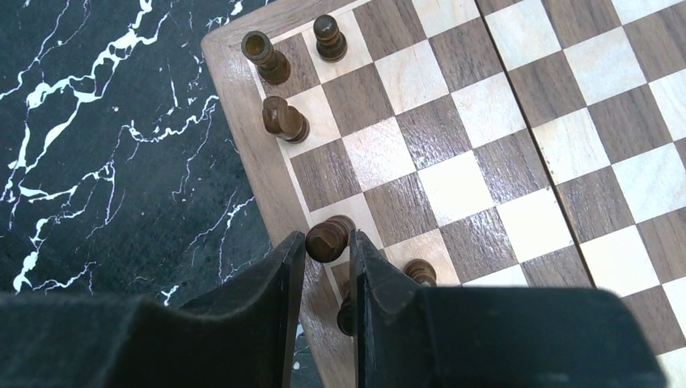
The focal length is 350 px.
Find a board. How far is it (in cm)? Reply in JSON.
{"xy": [444, 153], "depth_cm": 17.7}
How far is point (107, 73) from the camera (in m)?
0.226
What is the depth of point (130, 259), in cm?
22.3
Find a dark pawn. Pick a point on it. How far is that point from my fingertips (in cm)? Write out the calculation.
Where the fingertips would meet: at (325, 239), depth ≈ 14.9 cm
Dark pawn: at (332, 44), depth ≈ 16.9 cm
Forward = object depth - fingertip depth = 16.9 - 14.9 = 2.0 cm
Right of the fingertips ≈ 0.2 cm
Down from the fingertips ≈ -9.2 cm
Straight-line distance = √(forward² + right² + down²) = √(2.0² + 0.2² + (-9.2)²) = 9.4 cm
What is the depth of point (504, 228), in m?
0.173
